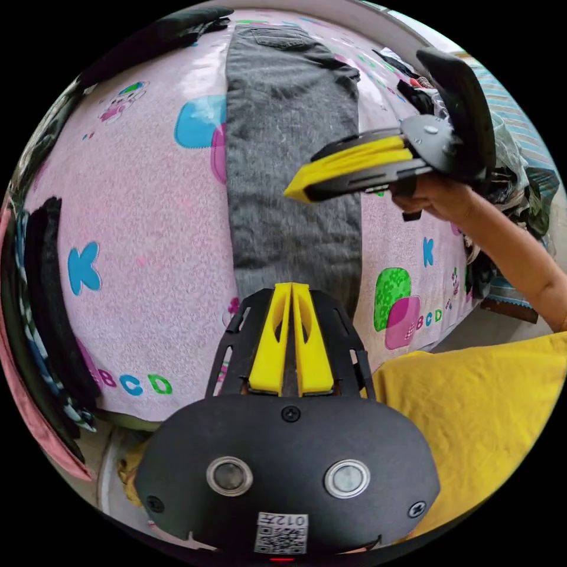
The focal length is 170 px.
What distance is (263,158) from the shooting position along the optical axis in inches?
6.73

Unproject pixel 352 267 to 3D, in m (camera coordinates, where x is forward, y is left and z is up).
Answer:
(0.226, -0.097, 0.031)

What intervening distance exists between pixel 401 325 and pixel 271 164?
1.242ft

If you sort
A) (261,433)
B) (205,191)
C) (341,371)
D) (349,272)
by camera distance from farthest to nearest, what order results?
(349,272) > (205,191) > (341,371) > (261,433)

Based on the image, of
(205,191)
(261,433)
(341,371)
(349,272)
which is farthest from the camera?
(349,272)

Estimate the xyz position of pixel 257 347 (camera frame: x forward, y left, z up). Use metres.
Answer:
(0.076, 0.013, -0.028)

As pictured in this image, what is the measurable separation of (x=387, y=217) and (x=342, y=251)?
129mm

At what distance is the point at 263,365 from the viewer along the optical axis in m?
0.069

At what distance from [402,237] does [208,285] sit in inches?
13.47

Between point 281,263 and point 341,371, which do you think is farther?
point 281,263

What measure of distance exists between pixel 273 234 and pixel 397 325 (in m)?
0.306

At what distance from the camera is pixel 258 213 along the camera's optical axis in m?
0.180

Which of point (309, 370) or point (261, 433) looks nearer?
point (261, 433)

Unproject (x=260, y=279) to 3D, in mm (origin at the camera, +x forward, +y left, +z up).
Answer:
(195, 29, 11)

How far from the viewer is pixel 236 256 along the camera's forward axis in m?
0.183

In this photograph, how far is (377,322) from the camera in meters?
0.270

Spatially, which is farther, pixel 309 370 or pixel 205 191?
pixel 205 191

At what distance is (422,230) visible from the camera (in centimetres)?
28.7

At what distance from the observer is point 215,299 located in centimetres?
18.9

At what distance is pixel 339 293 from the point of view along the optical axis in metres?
0.227

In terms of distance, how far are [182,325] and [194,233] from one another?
0.112m

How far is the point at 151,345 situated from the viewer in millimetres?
169

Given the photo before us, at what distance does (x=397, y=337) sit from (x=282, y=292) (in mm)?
329
